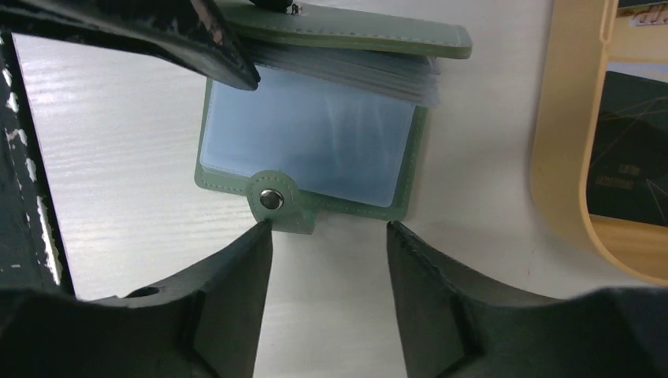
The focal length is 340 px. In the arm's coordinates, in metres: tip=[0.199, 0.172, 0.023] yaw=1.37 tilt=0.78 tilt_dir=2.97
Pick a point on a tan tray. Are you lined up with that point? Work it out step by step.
Tan tray: at (629, 242)
Where the gripper would land if lowered vertically: (330, 220)
Gap right in the picture ≈ 0.133 m
Gap up in the picture ≈ -0.008 m
Picture right, in the arm's axes = (cos(yaw), sin(yaw)) = (cos(1.37), sin(1.37)) = (0.199, 0.980)
Picture up, in the arm's axes = (-sin(yaw), cos(yaw)) = (-0.980, 0.199)
Move = gap right × picture right + gap up × picture up = 0.133 × (0.199, 0.980) + (-0.008) × (-0.980, 0.199) = (0.034, 0.129) m
Goal = tip + move = (0.199, 0.172) + (0.034, 0.129) = (0.233, 0.301) m
Length of the move = √(0.034² + 0.129²) = 0.133 m
Lined up (within 0.02 m)? 0.133 ≥ 0.02, so no
